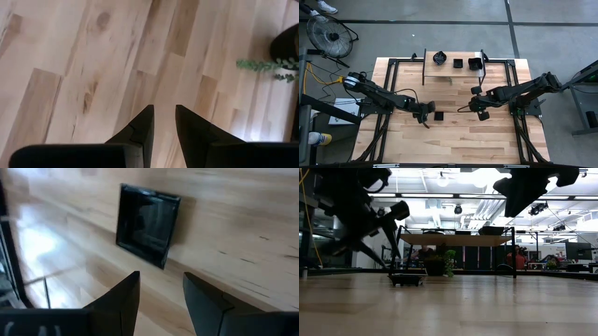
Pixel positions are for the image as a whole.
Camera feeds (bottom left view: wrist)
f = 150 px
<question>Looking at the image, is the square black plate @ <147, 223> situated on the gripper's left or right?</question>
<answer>From what I can see, left.</answer>
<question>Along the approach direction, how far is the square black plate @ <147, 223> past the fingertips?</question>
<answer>0.052 meters.</answer>
